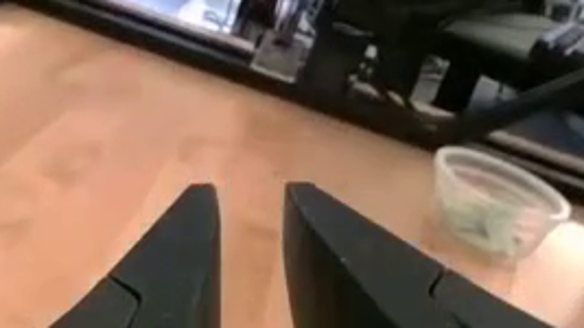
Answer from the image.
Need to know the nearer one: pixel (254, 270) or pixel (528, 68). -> Pixel (254, 270) is closest.
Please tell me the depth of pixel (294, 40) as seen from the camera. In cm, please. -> Close to 79.7 cm.
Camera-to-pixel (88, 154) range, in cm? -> Approximately 50.9 cm.
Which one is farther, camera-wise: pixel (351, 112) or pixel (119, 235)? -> It's pixel (351, 112).
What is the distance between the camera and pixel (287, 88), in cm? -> That's 77.2 cm.
